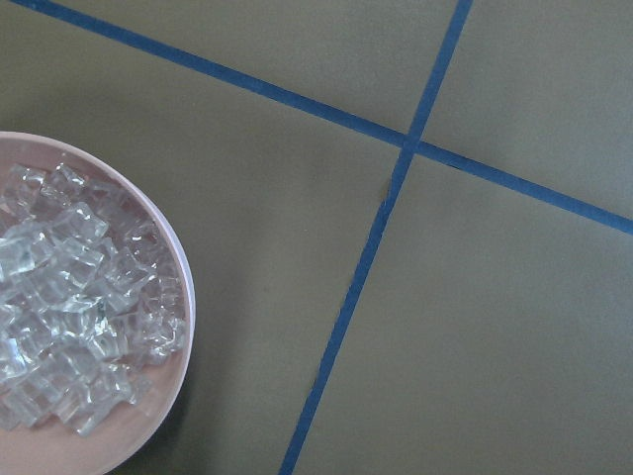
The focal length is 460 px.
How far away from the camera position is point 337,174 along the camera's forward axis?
34.1 cm

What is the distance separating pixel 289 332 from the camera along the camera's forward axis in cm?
35.0

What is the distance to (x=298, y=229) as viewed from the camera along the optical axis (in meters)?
0.344

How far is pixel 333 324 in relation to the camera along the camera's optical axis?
350mm

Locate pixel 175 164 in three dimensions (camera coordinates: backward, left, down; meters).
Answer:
(-0.339, 0.105, -0.053)

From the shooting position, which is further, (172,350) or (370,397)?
(370,397)

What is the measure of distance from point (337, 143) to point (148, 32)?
0.522 feet

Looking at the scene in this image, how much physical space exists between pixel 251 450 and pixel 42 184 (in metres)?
0.244

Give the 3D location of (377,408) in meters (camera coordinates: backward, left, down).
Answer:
(-0.355, -0.046, 0.134)

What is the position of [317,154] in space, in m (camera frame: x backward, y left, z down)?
(-0.340, 0.000, -0.060)

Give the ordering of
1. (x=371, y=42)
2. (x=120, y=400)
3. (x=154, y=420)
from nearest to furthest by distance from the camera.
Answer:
1. (x=154, y=420)
2. (x=120, y=400)
3. (x=371, y=42)

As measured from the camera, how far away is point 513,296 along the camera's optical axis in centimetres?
35.0

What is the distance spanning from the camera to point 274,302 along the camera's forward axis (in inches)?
13.68

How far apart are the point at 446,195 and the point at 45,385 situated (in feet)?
0.986

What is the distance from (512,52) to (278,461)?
35.7cm

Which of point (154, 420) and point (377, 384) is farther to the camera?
point (377, 384)

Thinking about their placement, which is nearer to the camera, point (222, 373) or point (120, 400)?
point (120, 400)

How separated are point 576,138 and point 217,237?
279 millimetres

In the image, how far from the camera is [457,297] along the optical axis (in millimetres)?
349

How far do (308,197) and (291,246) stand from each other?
0.039 m

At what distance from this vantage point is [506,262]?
0.348 metres

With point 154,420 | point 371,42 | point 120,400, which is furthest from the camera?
point 371,42

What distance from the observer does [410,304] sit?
13.75 inches
